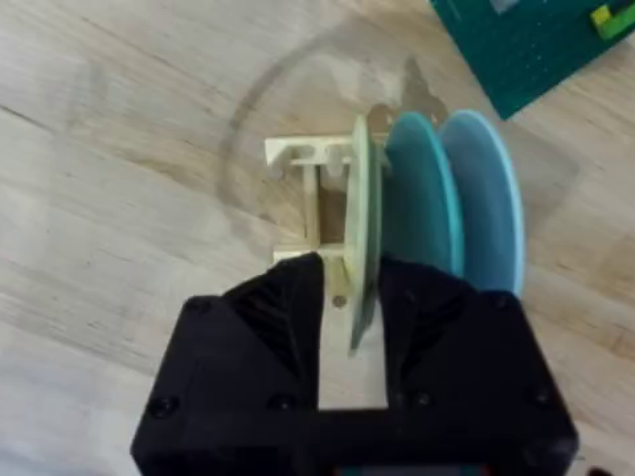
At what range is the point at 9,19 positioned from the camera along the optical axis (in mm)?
274

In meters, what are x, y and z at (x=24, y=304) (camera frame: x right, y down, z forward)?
(-0.190, 0.043, 0.327)

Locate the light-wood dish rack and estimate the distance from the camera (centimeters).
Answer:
(310, 198), 28.8 centimeters

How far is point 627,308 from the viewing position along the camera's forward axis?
1.015 feet

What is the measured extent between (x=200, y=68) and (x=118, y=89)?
49 millimetres

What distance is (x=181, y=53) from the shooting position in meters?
0.274

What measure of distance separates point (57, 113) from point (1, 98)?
0.103 ft

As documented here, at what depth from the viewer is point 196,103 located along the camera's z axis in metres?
0.282

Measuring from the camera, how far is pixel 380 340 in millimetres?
324

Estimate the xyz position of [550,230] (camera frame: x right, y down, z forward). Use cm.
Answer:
(14.7, -0.5, 29.6)

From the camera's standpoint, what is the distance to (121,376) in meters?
0.341

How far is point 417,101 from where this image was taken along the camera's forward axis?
0.276 metres

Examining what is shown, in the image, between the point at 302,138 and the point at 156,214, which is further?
the point at 156,214

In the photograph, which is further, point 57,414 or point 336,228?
point 57,414

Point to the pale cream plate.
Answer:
(361,218)

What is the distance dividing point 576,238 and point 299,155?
0.594 ft

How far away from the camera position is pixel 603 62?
0.264m

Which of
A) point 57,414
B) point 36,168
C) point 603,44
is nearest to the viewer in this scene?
point 603,44

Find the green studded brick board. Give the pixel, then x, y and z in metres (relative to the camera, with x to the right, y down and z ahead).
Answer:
[539, 46], at (0.122, -0.106, 0.258)

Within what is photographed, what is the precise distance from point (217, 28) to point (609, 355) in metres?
0.326
